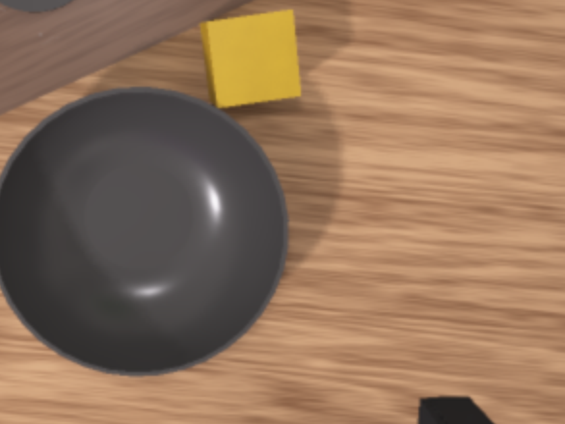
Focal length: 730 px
Depth of the cube seen at (251, 58) from the viewer? Round it. Tell me briefly. The camera is 16 in from the cube seen at (251, 58).
Distance from the cube seen at (251, 58) to the bowl seen at (137, 232)? Round it. Tell me briefly. Straight line: 5 in.
Could you estimate how far the bowl seen at (137, 232) is from the camera? Round it. Tell me briefly. Somewhere near 19 in.
So how far away from us is the spot at pixel (330, 401) in this picture? Round it. Tell me briefly. Its depth is about 21 in.
Distance of the spot at pixel (363, 137) from the lens? Round it. Tell me briefly. Roughly 19 in from the viewpoint.
